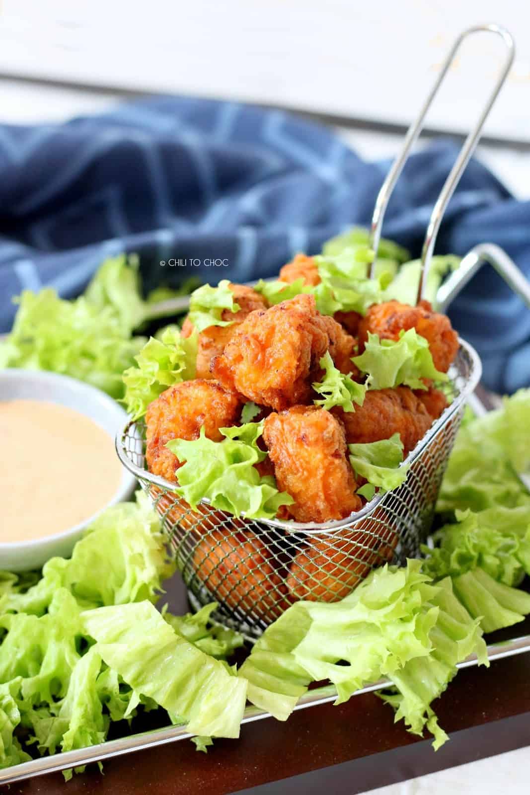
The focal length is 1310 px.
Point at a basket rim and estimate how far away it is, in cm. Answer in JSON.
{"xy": [373, 503], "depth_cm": 37.1}
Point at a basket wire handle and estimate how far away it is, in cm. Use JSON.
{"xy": [459, 161], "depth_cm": 42.0}
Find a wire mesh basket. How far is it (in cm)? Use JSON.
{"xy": [295, 547], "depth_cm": 38.1}
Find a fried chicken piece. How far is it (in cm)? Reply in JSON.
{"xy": [275, 354], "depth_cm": 37.1}
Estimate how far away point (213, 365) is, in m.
0.39
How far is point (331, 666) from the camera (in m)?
0.38
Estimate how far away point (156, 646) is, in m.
0.38
